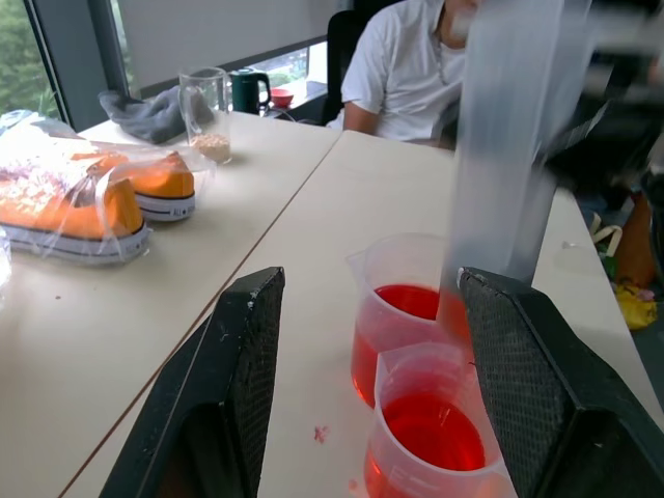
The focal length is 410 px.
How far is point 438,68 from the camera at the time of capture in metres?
0.946

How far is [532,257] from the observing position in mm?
151

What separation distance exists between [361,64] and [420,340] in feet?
2.850

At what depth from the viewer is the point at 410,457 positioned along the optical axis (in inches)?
7.56

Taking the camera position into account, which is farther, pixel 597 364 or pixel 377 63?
pixel 377 63

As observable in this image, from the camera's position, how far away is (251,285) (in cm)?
8.3

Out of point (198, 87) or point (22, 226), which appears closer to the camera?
point (22, 226)

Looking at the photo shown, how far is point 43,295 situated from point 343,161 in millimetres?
434

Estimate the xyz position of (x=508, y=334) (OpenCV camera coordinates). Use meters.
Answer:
(0.032, 0.015, 0.075)

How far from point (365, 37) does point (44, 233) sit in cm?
82.6

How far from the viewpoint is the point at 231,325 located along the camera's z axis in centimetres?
7.0

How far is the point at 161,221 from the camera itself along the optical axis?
466 mm

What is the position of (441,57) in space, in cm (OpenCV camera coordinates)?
(25.0, -45.2, 94.4)

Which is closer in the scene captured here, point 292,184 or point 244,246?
point 244,246

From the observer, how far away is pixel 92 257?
39.1 cm

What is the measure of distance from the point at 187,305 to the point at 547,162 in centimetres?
31.8

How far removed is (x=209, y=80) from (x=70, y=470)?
0.472 m

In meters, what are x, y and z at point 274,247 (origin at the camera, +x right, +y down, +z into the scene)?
(-0.065, -0.004, 0.448)

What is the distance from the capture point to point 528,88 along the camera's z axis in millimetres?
126

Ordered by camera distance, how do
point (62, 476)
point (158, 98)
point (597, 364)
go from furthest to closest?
point (158, 98) > point (62, 476) > point (597, 364)

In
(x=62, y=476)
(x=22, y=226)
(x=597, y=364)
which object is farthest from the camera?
(x=22, y=226)

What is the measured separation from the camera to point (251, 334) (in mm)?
71

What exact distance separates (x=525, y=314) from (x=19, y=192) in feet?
1.591
